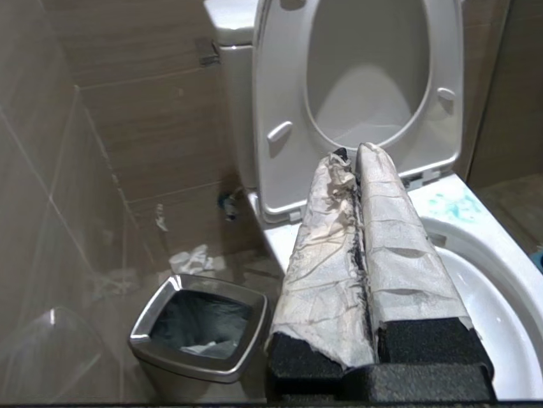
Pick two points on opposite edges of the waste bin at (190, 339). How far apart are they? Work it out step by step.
Real size ≈ 24.3 cm
Opposite edges: (133, 326), (258, 356)
Size in the image = √((258 - 133)² + (356 - 326)²) = 129 px
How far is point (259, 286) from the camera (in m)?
1.26
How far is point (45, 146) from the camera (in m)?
0.62
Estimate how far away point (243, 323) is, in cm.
87.4
